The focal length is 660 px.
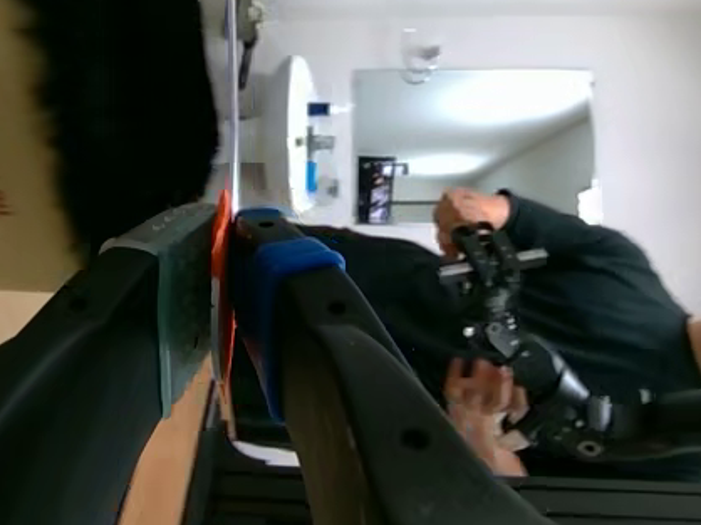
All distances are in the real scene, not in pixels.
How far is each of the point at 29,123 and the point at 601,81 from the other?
8.337 ft

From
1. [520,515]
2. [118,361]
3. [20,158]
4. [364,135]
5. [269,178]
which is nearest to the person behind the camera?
[520,515]

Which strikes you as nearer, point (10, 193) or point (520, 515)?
point (520, 515)

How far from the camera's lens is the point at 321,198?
2459 millimetres

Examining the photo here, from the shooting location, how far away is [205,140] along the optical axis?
16.6cm

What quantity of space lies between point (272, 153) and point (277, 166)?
4.9cm

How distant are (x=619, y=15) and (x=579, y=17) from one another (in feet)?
0.444

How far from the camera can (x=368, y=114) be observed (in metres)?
2.558

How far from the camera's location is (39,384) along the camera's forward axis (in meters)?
0.069

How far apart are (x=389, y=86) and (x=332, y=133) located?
0.303 metres

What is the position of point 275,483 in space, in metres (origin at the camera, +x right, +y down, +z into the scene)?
(-0.082, 0.237, 0.718)

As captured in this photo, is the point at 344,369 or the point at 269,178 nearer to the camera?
the point at 344,369

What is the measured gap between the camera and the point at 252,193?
7.521ft

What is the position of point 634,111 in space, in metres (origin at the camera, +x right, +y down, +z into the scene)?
(1.001, -0.537, 2.376)

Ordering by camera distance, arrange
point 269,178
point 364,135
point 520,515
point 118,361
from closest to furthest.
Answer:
1. point 520,515
2. point 118,361
3. point 269,178
4. point 364,135

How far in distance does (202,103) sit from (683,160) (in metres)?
2.531

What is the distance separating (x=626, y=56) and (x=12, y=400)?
8.616 feet

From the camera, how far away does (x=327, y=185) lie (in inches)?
95.88

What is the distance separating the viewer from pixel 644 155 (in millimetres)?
2378

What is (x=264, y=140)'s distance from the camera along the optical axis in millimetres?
2154

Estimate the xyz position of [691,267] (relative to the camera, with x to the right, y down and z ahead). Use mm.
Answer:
(1174, 13, 2379)

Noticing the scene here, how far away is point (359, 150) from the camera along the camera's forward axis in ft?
8.564
